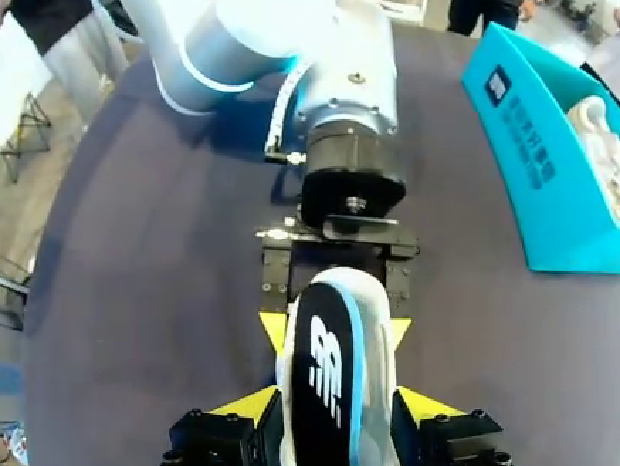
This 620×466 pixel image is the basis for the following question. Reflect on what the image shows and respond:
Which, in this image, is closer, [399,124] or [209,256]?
[209,256]

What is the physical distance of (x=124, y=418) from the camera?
211 mm

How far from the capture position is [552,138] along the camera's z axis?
241mm

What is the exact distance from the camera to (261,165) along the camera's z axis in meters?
0.336

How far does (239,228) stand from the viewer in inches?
11.83

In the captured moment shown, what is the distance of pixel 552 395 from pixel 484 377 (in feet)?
0.364

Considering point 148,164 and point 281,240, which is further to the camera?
point 148,164

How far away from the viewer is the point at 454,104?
1.344 feet

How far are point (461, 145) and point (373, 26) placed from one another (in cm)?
20.6

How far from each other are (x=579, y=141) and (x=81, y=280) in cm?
56.4

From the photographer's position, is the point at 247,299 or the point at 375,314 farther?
the point at 247,299

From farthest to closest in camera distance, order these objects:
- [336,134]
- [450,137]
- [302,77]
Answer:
1. [450,137]
2. [302,77]
3. [336,134]

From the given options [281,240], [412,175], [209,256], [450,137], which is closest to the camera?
[281,240]

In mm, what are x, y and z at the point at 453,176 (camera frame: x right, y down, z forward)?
(176, -75, 339)

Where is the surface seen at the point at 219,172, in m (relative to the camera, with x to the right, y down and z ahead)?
(-0.105, -0.072, 0.332)

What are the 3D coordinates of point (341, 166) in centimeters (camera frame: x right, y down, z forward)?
(1.7, -3.8, 16.8)

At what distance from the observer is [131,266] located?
0.921 ft

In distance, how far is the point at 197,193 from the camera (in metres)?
0.319

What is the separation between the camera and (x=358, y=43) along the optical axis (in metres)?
0.243

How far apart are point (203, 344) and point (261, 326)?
0.191 feet

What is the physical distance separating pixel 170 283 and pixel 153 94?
0.335 meters

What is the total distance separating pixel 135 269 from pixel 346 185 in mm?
240

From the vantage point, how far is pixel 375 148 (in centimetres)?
17.5
